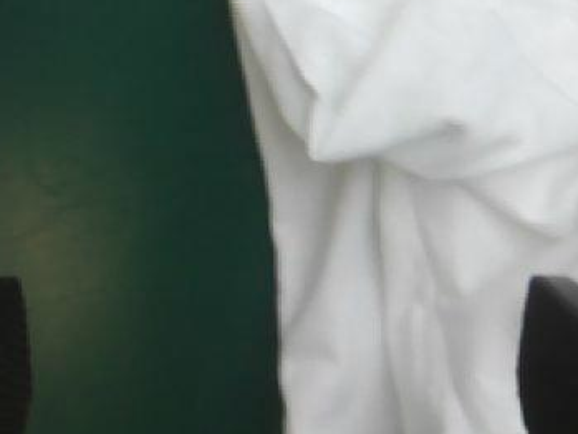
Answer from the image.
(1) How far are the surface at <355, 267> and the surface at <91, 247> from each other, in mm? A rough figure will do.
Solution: Just about 91 millimeters.
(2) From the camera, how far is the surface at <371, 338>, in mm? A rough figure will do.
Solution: Roughly 276 millimeters from the viewpoint.
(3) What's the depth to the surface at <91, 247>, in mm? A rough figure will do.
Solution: Close to 285 millimeters.
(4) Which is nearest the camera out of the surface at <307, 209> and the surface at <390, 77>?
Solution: The surface at <390, 77> sits closer.
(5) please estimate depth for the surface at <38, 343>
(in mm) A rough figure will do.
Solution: About 290 millimeters.
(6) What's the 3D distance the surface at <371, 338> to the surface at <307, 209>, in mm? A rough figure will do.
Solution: Estimated: 47 millimeters.
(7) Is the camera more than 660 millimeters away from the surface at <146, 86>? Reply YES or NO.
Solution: NO
